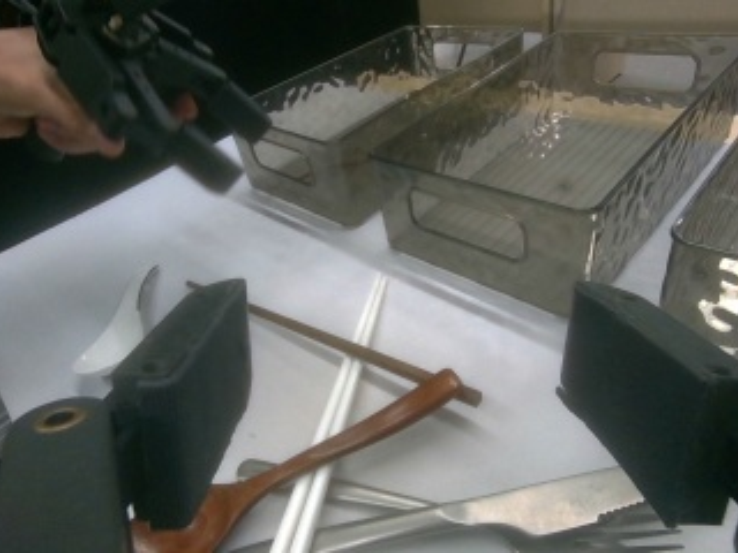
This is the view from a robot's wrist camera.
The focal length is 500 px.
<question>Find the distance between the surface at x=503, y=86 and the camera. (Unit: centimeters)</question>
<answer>The depth is 42 cm.</answer>
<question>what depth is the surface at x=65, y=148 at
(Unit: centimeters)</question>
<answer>The surface at x=65, y=148 sits about 30 cm away.</answer>
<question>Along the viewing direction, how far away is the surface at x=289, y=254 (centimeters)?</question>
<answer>The surface at x=289, y=254 sits about 39 cm away.</answer>
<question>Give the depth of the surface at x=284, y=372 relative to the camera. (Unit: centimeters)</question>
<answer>I'd say 30 cm.</answer>
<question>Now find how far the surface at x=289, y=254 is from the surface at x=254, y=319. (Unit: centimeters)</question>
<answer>~7 cm</answer>
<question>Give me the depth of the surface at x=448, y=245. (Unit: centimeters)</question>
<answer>Around 32 cm.</answer>
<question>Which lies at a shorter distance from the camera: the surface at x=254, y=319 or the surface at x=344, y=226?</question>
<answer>The surface at x=254, y=319 sits closer.</answer>
